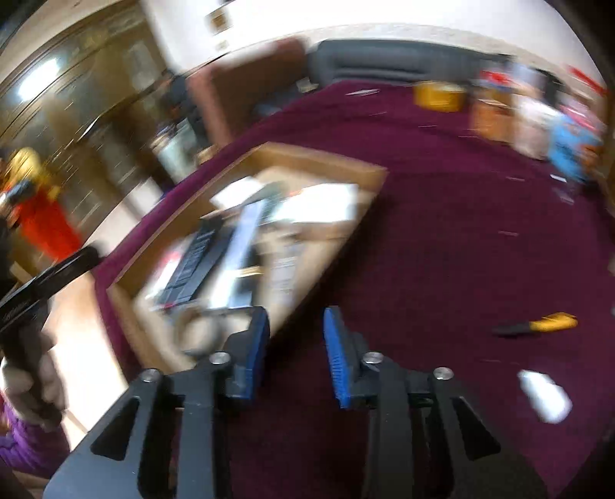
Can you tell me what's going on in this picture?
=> Dark gripper fingers reach over a surface covered in dark cloth, with an open cardboard box of assorted items on the left and a few small objects on the right.
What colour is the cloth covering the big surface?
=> Dark purple or maroon
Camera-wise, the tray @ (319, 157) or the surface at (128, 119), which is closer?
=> tray @ (319, 157)
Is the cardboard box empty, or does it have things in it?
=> It has things in it
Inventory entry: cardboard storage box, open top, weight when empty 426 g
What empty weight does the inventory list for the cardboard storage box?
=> The inventory lists its empty weight as 426 g.
